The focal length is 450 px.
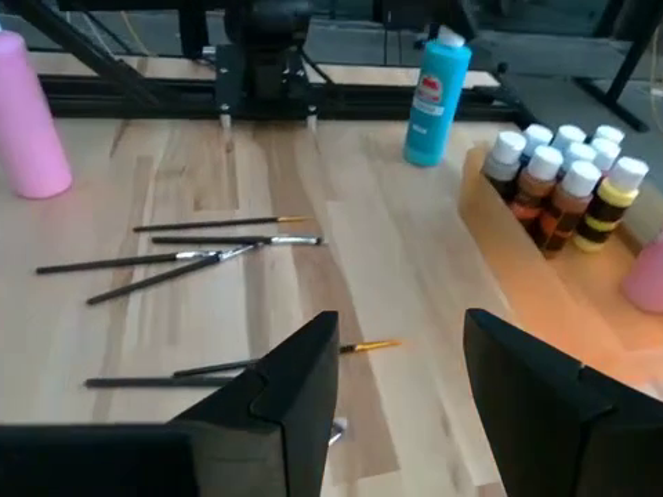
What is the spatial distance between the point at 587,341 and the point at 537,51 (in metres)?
3.773

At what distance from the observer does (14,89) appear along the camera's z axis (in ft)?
1.211

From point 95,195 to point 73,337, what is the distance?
16.9 cm

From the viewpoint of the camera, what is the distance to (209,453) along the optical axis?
3.7 cm

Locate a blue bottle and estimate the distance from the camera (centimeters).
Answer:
[438,98], 48.2 centimeters

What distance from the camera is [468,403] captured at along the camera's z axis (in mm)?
317

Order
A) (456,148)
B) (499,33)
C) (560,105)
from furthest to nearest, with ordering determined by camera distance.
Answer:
(499,33), (560,105), (456,148)

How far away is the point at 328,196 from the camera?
48.1 cm

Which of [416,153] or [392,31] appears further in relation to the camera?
[392,31]

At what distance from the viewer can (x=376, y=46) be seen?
125.78 inches

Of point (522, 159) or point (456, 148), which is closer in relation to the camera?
point (522, 159)

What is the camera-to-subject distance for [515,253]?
374mm

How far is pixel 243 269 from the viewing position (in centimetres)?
39.4

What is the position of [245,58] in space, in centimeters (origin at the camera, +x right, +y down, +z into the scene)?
(-10.2, -22.7, 54.1)

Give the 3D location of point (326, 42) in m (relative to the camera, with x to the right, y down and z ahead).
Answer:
(-0.029, -1.449, 3.136)

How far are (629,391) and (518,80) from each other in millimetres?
3408

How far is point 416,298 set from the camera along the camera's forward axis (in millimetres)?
385

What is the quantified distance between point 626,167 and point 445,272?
0.193 meters
